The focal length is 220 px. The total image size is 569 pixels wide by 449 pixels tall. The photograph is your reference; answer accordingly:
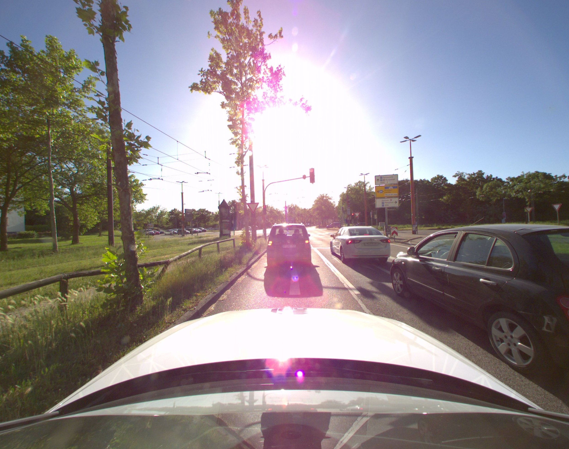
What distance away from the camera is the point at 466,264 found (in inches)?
116

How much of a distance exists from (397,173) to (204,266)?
21079 millimetres

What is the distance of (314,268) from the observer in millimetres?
7914

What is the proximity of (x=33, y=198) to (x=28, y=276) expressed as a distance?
30662 millimetres

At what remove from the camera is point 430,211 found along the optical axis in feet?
210

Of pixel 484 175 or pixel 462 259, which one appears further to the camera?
pixel 484 175

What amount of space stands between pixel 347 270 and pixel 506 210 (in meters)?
72.5

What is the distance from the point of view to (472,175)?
200ft

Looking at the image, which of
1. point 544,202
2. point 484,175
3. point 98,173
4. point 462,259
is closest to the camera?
point 462,259

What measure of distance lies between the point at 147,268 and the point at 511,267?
5180mm

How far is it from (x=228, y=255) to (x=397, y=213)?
67.9 meters

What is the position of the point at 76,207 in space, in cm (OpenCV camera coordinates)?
(-2558, -203, 2723)

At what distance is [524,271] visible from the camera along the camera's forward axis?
227 cm

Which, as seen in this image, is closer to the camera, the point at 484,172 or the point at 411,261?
the point at 411,261

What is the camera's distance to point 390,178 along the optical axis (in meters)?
21.9

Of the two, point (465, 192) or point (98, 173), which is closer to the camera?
point (98, 173)

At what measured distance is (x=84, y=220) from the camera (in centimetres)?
3280

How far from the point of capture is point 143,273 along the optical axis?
388 centimetres

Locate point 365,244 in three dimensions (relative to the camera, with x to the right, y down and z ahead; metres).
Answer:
(3.00, 0.72, 8.22)

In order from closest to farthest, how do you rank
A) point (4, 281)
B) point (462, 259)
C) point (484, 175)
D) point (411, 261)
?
1. point (462, 259)
2. point (411, 261)
3. point (4, 281)
4. point (484, 175)

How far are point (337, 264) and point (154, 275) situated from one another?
6.23 meters

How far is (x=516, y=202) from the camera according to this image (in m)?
55.2

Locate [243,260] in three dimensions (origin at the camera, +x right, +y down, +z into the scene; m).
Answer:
(-1.62, 1.40, 8.62)
